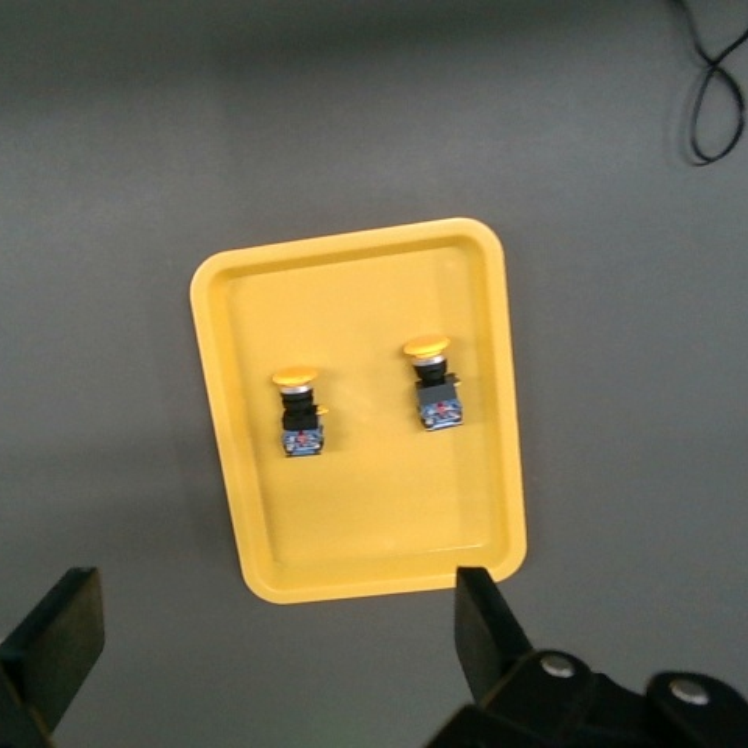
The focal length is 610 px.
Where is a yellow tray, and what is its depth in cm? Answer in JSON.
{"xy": [401, 502], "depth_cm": 58.0}
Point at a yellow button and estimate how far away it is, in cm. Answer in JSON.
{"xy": [424, 346], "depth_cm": 51.6}
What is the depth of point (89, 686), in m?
0.651
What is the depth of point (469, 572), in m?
0.143
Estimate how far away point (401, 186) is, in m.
0.518
